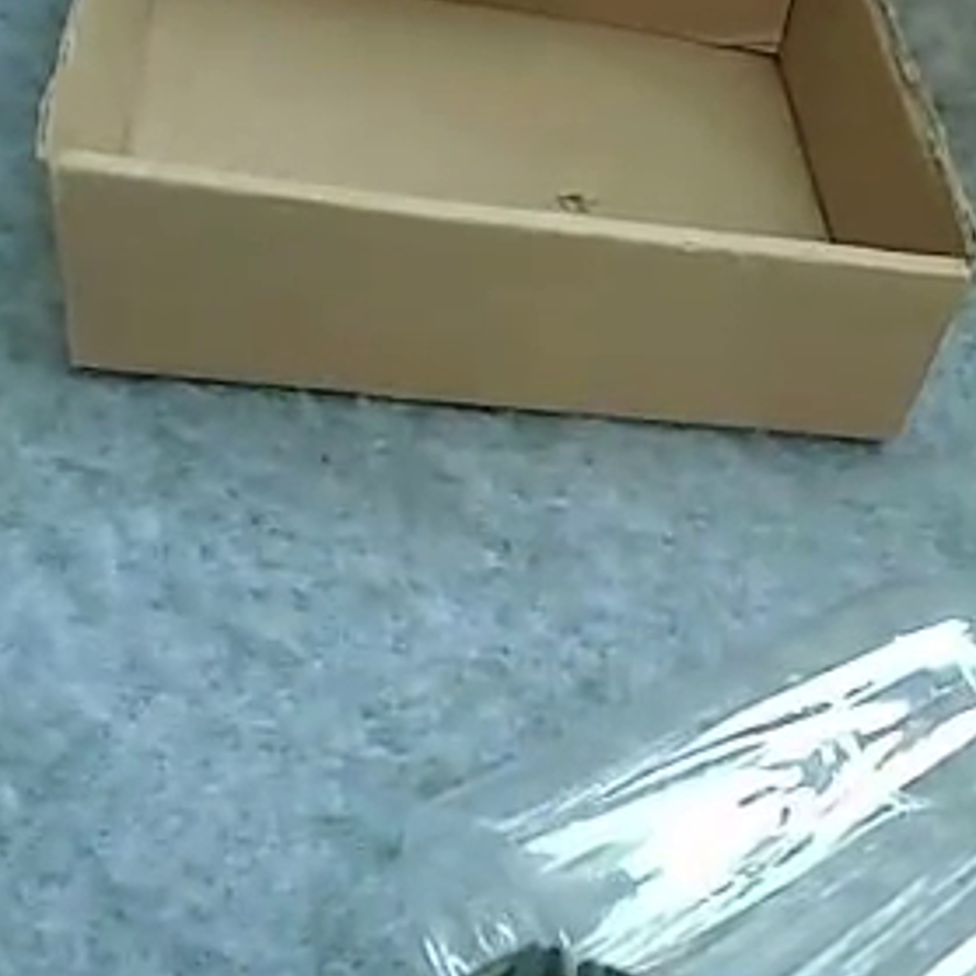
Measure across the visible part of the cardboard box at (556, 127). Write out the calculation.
Physical size ≈ 15.7 cm
Endpoints: (52, 84), (951, 161)
Size in pixels = sqrt((951 - 52)^2 + (161 - 84)^2) = 902 px
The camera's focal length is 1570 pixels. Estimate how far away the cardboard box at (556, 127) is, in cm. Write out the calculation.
Depth = focal length * physical size / size in pixels = 1570 * 15.7 / 902 = 27.3 cm
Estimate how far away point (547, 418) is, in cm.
28.6
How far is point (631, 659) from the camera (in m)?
0.253
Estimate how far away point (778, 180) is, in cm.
35.0
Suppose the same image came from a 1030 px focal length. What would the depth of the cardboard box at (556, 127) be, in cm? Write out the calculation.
Depth = focal length * physical size / size in pixels = 1030 * 15.7 / 902 = 17.9 cm
